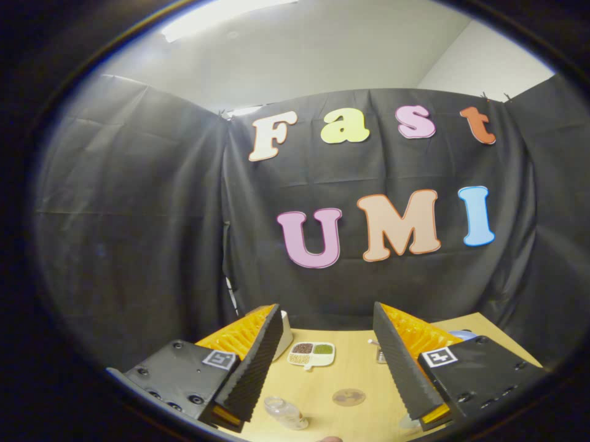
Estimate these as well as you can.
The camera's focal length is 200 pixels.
> What is the distance between the camera and the wooden table at (359, 371) in cm?
40.5 cm
> What is the distance between the camera and the white divided dish at (311, 353) in cm?
53.4 cm
> What is the distance between the camera and pixel (308, 310) in cm?
86.0 cm
> What is the distance between the camera and pixel (479, 293) in cm?
56.5 cm
> What is the distance between the camera and pixel (468, 296) in cm?
58.7 cm
> What is the distance between the camera and pixel (359, 240) in cm?
79.8 cm
